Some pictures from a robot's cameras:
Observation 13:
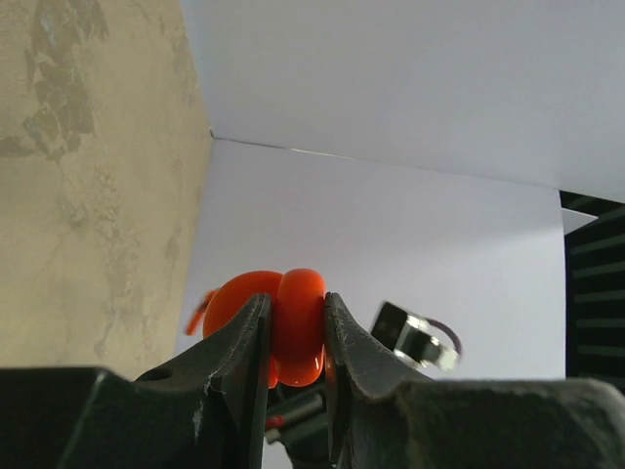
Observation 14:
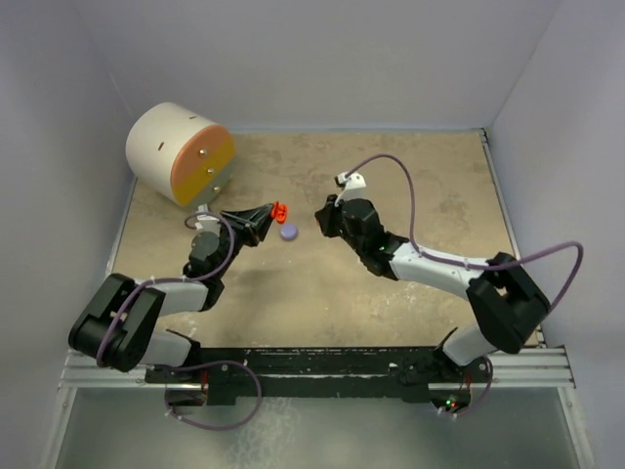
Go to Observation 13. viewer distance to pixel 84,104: 31.3 centimeters
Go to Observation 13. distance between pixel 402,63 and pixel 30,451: 69.1 centimeters
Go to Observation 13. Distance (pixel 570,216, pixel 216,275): 110.2 centimeters
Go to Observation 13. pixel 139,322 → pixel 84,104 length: 31.3 centimeters
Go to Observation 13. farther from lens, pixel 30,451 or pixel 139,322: pixel 139,322
